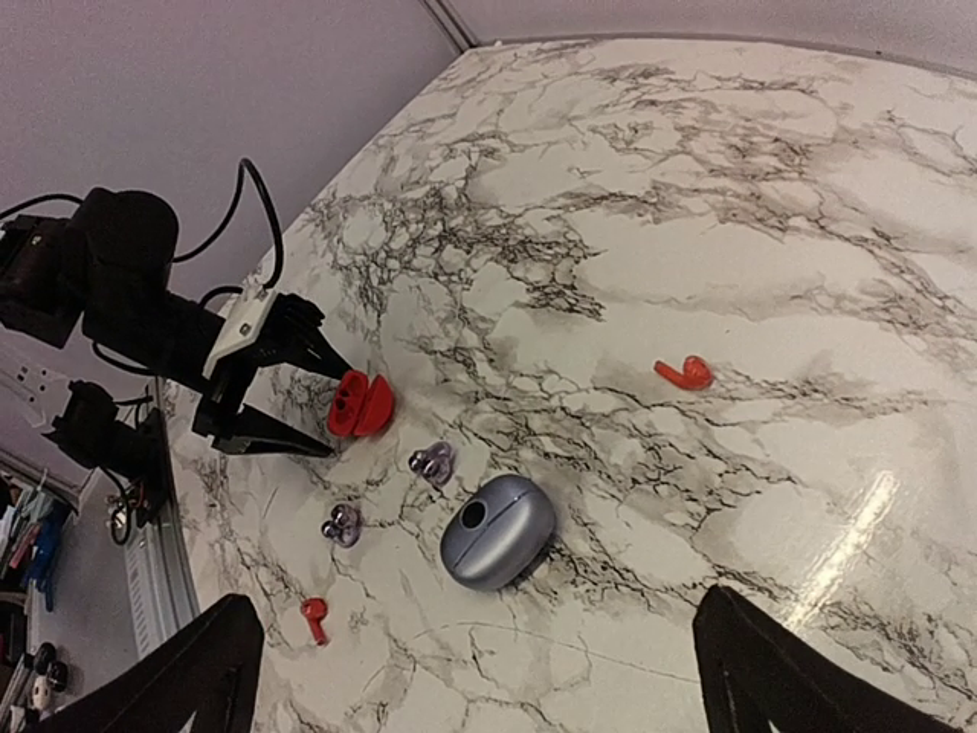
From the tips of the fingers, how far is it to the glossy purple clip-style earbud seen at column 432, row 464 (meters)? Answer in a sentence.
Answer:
The distance from the fingertips to the glossy purple clip-style earbud seen at column 432, row 464 is 0.223 meters.
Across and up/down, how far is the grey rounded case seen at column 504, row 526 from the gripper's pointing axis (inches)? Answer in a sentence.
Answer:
The alignment correction needed for the grey rounded case seen at column 504, row 526 in the tool frame is 0.5 inches right and 3.5 inches down.
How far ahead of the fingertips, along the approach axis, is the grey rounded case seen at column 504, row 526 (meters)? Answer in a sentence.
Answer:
To be level with the grey rounded case seen at column 504, row 526, the gripper must still advance 0.122 meters.
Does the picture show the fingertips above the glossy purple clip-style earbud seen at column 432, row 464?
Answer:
No.
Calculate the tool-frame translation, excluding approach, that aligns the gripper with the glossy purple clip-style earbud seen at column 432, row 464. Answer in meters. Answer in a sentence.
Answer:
The in-plane displacement from the gripper axis to the glossy purple clip-style earbud seen at column 432, row 464 amounts to 0.026 meters left and 0.106 meters down.
